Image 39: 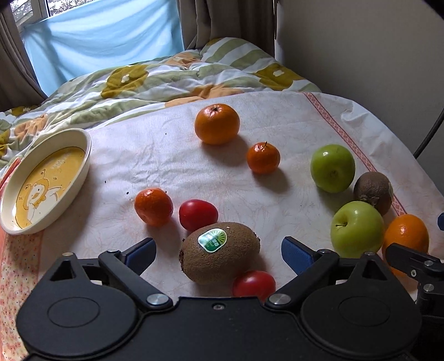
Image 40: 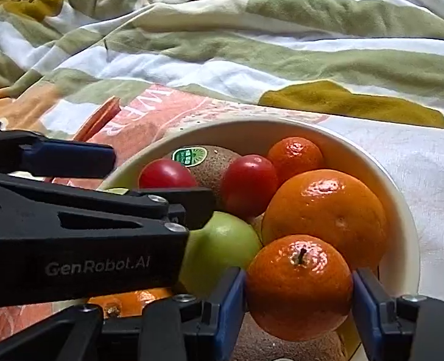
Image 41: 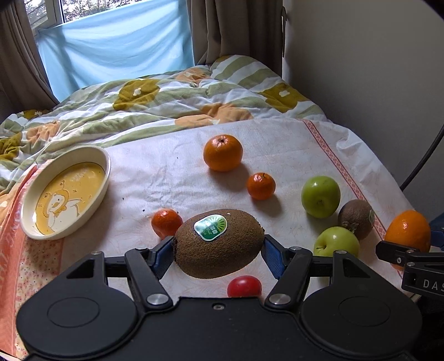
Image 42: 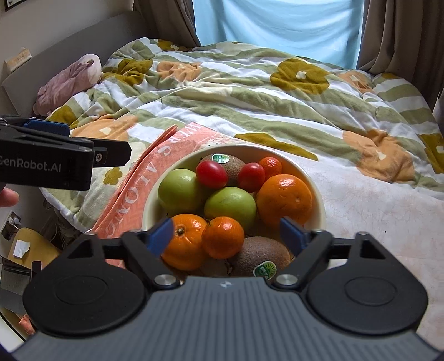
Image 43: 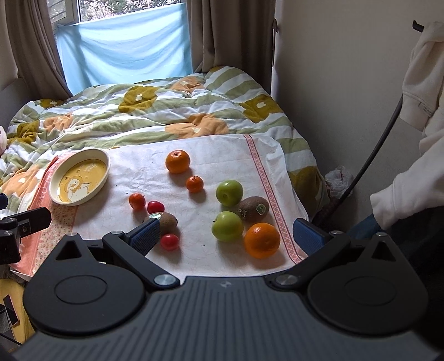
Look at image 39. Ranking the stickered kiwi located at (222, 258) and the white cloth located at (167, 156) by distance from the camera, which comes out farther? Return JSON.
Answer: {"estimate": "white cloth"}
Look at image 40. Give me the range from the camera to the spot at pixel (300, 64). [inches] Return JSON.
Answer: {"estimate_in": 26.1}
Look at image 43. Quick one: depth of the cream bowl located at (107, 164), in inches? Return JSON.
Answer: {"estimate_in": 19.0}
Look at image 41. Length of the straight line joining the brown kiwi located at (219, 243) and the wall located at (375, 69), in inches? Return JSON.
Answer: {"estimate_in": 36.2}
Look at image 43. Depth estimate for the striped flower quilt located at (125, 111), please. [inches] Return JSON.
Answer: {"estimate_in": 40.9}
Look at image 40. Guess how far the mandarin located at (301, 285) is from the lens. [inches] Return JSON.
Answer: {"estimate_in": 5.0}
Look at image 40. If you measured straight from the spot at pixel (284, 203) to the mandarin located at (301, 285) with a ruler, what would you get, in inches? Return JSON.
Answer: {"estimate_in": 3.4}
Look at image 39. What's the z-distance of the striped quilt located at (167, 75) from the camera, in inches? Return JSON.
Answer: {"estimate_in": 28.6}
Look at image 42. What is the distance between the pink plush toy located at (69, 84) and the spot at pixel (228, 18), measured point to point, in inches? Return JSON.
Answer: {"estimate_in": 43.5}
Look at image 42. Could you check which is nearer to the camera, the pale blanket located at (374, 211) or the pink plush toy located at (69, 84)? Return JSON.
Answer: {"estimate": "pale blanket"}
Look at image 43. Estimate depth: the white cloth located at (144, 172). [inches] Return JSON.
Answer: {"estimate_in": 19.2}
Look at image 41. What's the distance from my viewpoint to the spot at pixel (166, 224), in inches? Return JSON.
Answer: {"estimate_in": 8.7}
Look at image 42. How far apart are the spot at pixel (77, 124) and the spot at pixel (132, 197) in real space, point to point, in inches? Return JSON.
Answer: {"estimate_in": 25.4}
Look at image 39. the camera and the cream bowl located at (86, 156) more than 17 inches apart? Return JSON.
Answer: {"estimate": false}
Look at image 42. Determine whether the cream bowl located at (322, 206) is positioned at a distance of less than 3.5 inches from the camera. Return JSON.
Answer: {"estimate": false}
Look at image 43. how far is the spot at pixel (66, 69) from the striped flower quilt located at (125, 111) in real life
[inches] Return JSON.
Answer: {"estimate_in": 38.2}
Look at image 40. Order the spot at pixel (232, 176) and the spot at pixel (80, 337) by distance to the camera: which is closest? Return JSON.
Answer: {"estimate": "spot at pixel (80, 337)"}
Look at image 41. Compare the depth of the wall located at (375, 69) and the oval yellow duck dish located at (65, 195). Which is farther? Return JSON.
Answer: {"estimate": "wall"}
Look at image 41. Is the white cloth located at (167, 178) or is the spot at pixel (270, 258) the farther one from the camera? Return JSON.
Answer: {"estimate": "white cloth located at (167, 178)"}
